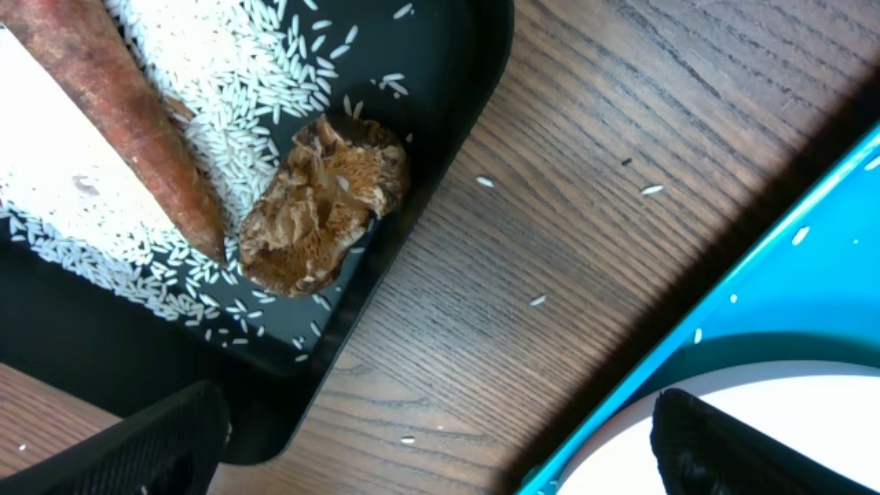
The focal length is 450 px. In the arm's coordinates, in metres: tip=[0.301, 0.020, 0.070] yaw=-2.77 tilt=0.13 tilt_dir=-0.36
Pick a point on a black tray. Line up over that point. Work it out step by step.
Black tray: pixel (90, 343)
Going straight down, the gripper lands at: (459, 263)
Gap right in the image ≈ -0.143 m
Gap up in the image ≈ -0.032 m
Image right, in the arm's axes = (cos(yaw), sin(yaw)) = (cos(-2.77), sin(-2.77)) = (-0.932, -0.363)
Image up, in the arm's axes = (-sin(yaw), cos(yaw)) = (0.363, -0.932)
Move = gap right · image right + gap up · image up = -0.143 · (-0.932, -0.363) + (-0.032) · (0.363, -0.932) = (0.122, 0.082) m
Target = tip + move = (0.301, 0.020) + (0.122, 0.082) = (0.423, 0.102) m
Length of the move = √(0.122² + 0.082²) = 0.147 m
Lined up to begin with (within 0.02 m)? 0.147 ≥ 0.02, so no
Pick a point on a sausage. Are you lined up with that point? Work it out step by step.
Sausage: pixel (65, 32)
Going straight down, the gripper lands at: (459, 263)
Gap right in the image ≈ -0.114 m
Gap up in the image ≈ 0.077 m
Image right, in the arm's axes = (cos(yaw), sin(yaw)) = (cos(-2.77), sin(-2.77)) = (-0.932, -0.363)
Image up, in the arm's axes = (-sin(yaw), cos(yaw)) = (0.363, -0.932)
Move = gap right · image right + gap up · image up = -0.114 · (-0.932, -0.363) + 0.077 · (0.363, -0.932) = (0.134, -0.030) m
Target = tip + move = (0.301, 0.020) + (0.134, -0.030) = (0.435, -0.010) m
Length of the move = √(0.134² + (-0.030)²) = 0.137 m
Lined up (within 0.02 m)? 0.137 ≥ 0.02, so no
